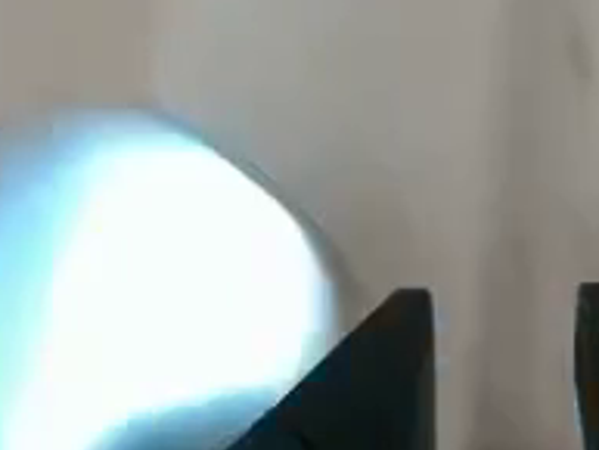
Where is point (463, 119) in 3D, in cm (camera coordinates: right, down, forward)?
(4.2, -2.7, 25.3)

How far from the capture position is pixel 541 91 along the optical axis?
1.303ft

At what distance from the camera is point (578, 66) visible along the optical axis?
397mm

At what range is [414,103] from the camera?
25.5cm

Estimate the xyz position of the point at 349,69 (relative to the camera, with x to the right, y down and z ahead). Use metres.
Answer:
(0.013, -0.040, 0.258)

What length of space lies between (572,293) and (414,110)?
164mm

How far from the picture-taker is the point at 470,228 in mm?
250

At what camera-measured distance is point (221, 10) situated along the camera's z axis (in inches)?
10.37

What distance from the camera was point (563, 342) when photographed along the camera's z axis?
38.6cm

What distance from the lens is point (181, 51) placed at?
0.263m

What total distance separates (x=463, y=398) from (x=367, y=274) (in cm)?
15.4

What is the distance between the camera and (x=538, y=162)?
39.4 centimetres

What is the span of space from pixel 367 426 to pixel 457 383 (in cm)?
32.4

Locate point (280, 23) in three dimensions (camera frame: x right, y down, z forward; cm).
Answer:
(-0.4, -5.3, 26.1)

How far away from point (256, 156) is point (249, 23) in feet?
0.116

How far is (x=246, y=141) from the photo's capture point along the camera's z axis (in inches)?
10.18
